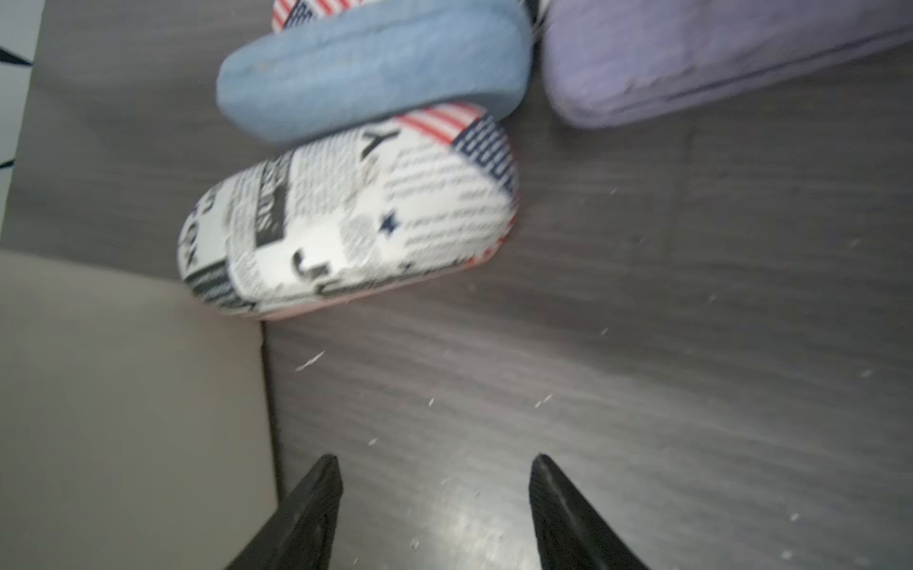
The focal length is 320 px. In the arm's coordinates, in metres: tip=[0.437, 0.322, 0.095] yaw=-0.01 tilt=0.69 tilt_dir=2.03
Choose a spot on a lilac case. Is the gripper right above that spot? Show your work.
Lilac case: pixel (693, 53)
Going straight down, the gripper lands at: (491, 414)
Gap right in the image ≈ 0.083 m
Gap up in the image ≈ 0.130 m
Image right, in the arm's axes = (cos(yaw), sin(yaw)) = (cos(-0.01), sin(-0.01)) = (1.000, -0.010)
Image up, in the arm's axes = (-sin(yaw), cos(yaw)) = (0.010, 1.000)
Move = gap right · image right + gap up · image up = 0.083 · (1.000, -0.010) + 0.130 · (0.010, 1.000) = (0.084, 0.129) m
Target = tip + move = (0.437, 0.322) + (0.084, 0.129) = (0.521, 0.451) m
Length of the move = √(0.084² + 0.129²) = 0.154 m
Lined up (within 0.02 m)? 0.154 ≥ 0.02, so no
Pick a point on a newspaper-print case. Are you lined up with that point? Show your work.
Newspaper-print case: pixel (345, 217)
Going straight down, the gripper lands at: (491, 414)
Gap right in the image ≈ -0.039 m
Gap up in the image ≈ 0.078 m
Image right, in the arm's axes = (cos(yaw), sin(yaw)) = (cos(-0.01), sin(-0.01)) = (1.000, -0.010)
Image up, in the arm's axes = (-sin(yaw), cos(yaw)) = (0.010, 1.000)
Move = gap right · image right + gap up · image up = -0.039 · (1.000, -0.010) + 0.078 · (0.010, 1.000) = (-0.038, 0.078) m
Target = tip + move = (0.437, 0.322) + (-0.038, 0.078) = (0.399, 0.400) m
Length of the move = √((-0.038)² + 0.078²) = 0.087 m
Lined up (within 0.02 m)? 0.087 ≥ 0.02, so no
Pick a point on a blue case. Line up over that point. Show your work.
Blue case: pixel (369, 65)
Going straight down, the gripper lands at: (491, 414)
Gap right in the image ≈ -0.035 m
Gap up in the image ≈ 0.141 m
Image right, in the arm's axes = (cos(yaw), sin(yaw)) = (cos(-0.01), sin(-0.01)) = (1.000, -0.010)
Image up, in the arm's axes = (-sin(yaw), cos(yaw)) = (0.010, 1.000)
Move = gap right · image right + gap up · image up = -0.035 · (1.000, -0.010) + 0.141 · (0.010, 1.000) = (-0.034, 0.141) m
Target = tip + move = (0.437, 0.322) + (-0.034, 0.141) = (0.403, 0.463) m
Length of the move = √((-0.034)² + 0.141²) = 0.145 m
Lined up before the move (within 0.02 m)? 0.145 ≥ 0.02, so no
